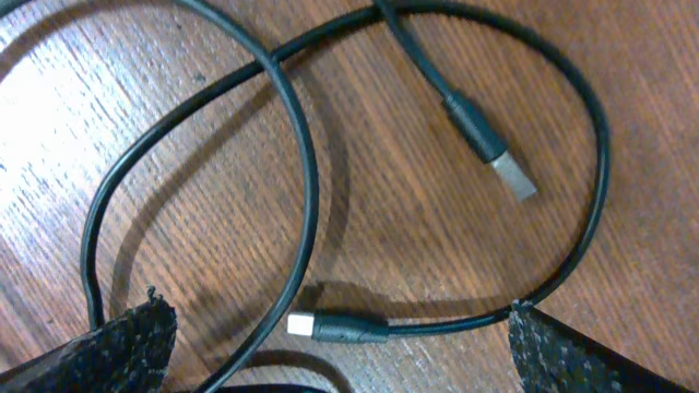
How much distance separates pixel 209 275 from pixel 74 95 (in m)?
0.061

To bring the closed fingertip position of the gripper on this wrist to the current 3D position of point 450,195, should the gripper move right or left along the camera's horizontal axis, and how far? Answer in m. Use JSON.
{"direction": "right", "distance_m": 0.030}

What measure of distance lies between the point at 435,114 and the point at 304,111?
0.037 metres

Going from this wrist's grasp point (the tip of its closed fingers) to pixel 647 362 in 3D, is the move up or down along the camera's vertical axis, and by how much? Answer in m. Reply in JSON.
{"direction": "down", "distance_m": 0.018}

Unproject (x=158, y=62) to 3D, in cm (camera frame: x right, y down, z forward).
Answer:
(-5.2, -3.7, 9.6)

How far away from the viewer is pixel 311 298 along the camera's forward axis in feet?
0.337

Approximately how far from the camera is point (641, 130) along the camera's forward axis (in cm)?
10.3

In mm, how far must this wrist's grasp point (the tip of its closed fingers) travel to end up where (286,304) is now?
17

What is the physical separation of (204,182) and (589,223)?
0.366ft

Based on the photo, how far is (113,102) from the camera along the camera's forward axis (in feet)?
0.315

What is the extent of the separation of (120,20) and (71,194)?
0.050 metres

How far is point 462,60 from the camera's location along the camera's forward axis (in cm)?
10.0

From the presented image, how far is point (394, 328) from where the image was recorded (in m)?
0.102

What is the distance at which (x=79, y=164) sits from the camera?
0.318ft

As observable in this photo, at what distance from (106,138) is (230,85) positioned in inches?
1.47

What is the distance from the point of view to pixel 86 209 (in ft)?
0.321

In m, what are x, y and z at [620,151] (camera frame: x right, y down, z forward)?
(0.080, -0.014, 0.104)

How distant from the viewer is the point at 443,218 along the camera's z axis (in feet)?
0.337

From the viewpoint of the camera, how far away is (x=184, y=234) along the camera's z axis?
0.100 meters

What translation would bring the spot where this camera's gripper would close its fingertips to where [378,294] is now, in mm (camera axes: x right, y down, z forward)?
(9, -5, 8)

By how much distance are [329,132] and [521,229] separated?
6.3 cm

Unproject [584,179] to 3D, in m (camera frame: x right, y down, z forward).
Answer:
(0.069, -0.005, 0.104)
